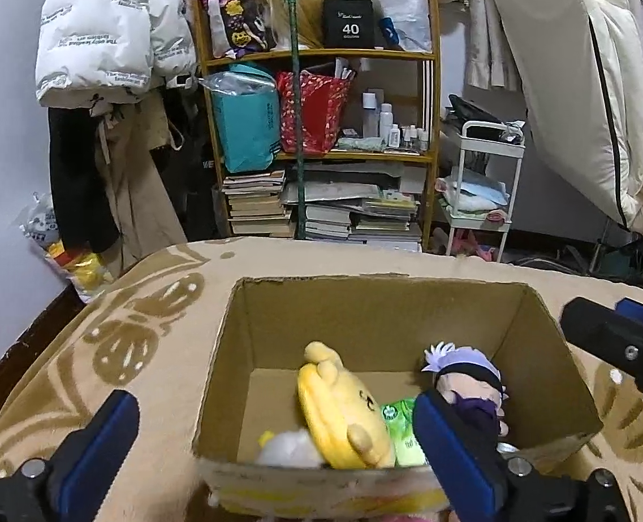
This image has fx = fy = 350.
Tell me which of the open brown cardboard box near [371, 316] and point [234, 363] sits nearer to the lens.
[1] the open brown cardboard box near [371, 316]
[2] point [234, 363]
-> 2
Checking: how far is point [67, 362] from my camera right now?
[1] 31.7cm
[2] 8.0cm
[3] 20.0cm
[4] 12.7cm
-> 1
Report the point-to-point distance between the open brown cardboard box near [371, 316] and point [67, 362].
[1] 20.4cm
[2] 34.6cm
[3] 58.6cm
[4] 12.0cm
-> 2
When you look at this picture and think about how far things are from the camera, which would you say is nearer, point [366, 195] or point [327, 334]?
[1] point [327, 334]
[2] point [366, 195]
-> 1
